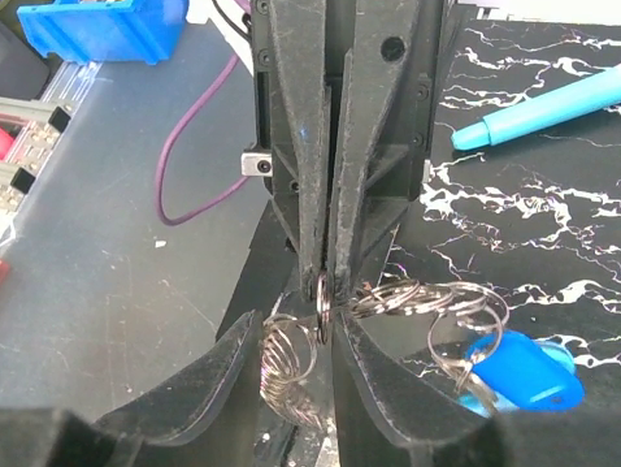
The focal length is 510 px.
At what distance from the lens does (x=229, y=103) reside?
692 millimetres

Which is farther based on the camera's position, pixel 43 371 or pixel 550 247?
pixel 43 371

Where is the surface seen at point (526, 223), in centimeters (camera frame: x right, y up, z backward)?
(21.2, 1.0, -50.3)

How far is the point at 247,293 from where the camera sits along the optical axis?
0.56 meters

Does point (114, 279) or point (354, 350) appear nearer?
point (354, 350)

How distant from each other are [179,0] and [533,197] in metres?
0.58

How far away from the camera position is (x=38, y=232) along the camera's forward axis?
0.69 meters

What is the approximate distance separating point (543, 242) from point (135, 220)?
47.4cm

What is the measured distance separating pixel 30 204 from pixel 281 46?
674 mm

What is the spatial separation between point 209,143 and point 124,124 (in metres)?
0.16

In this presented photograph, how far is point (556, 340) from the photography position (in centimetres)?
44.8

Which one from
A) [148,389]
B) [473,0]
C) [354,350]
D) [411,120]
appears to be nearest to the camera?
[354,350]

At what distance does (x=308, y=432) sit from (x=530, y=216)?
0.990ft

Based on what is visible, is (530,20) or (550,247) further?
(530,20)

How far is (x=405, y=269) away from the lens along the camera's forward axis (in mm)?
517

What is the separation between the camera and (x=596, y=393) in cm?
42.1

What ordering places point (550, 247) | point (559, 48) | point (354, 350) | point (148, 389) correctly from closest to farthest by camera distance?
point (354, 350)
point (550, 247)
point (148, 389)
point (559, 48)

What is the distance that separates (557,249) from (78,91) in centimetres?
71.4

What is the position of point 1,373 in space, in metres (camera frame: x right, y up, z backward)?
(-0.377, -0.171, -0.603)

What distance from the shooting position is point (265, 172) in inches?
8.63

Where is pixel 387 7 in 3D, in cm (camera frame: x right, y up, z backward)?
(2.4, 7.1, -16.3)

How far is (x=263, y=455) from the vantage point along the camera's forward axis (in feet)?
1.57

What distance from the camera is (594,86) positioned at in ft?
1.67
